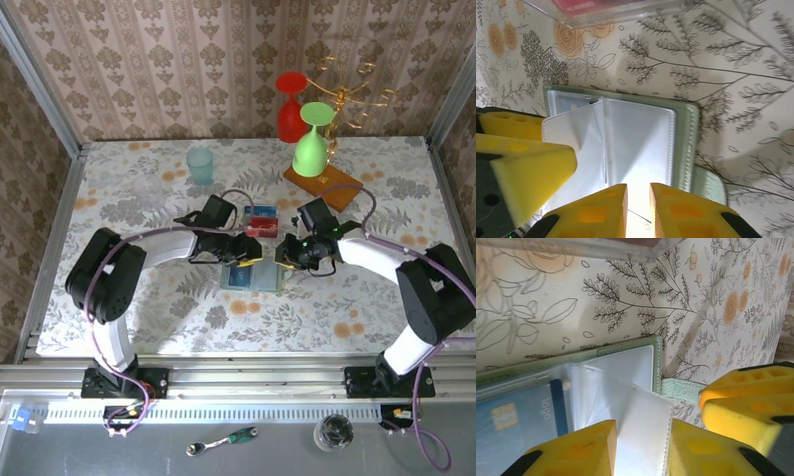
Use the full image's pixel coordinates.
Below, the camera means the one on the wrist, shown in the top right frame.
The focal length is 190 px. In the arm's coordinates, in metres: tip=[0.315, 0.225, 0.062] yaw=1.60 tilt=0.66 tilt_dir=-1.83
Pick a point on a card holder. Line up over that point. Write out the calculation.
Card holder: pixel (640, 134)
Where the gripper would land: (680, 156)
Offset right in the picture ≈ -0.032 m
Offset up in the picture ≈ 0.010 m
Picture right, in the arm's axes = (cos(yaw), sin(yaw)) = (cos(1.60), sin(1.60)) = (-0.029, 1.000)
Picture up, in the arm's axes = (-sin(yaw), cos(yaw)) = (-1.000, -0.029)
Move = offset right × picture right + offset up × picture up = -0.032 × (-0.029, 1.000) + 0.010 × (-1.000, -0.029) = (-0.009, -0.032) m
New position = tip + move = (0.315, 0.225) + (-0.009, -0.032) = (0.306, 0.193) m
Length of the move = √((-0.009)² + (-0.032)²) = 0.033 m
Lined up to begin with (within 0.02 m)? 0.033 ≥ 0.02, so no
